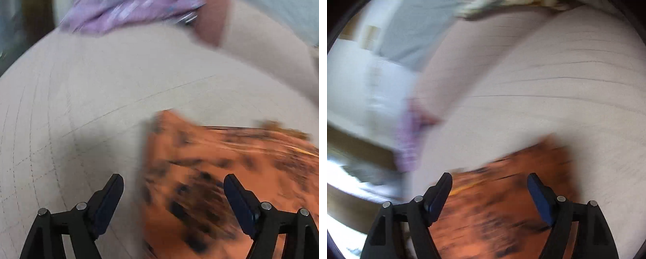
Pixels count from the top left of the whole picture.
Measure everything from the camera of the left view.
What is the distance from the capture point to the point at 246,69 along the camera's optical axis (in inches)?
12.50

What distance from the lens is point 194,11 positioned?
1.195 ft

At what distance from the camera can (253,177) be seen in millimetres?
128

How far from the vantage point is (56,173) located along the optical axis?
0.127m

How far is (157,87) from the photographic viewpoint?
8.56 inches

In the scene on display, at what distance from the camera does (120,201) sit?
0.124 metres

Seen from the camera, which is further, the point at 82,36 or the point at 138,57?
the point at 82,36

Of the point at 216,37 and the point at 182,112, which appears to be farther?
the point at 216,37

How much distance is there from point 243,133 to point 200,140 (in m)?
0.065

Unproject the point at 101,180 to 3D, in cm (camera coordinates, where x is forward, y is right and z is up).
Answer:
(13.3, -5.8, -4.8)

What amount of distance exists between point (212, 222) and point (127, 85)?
0.662ft

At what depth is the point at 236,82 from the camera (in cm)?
26.6

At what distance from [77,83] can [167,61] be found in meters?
0.165

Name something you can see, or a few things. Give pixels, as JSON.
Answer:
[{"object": "purple patterned garment", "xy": [129, 5]}]

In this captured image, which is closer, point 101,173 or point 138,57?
point 101,173

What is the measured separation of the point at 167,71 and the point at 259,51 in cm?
34.1

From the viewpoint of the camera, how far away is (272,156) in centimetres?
14.7

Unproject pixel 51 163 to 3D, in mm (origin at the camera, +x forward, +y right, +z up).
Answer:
(132, -121, -36)
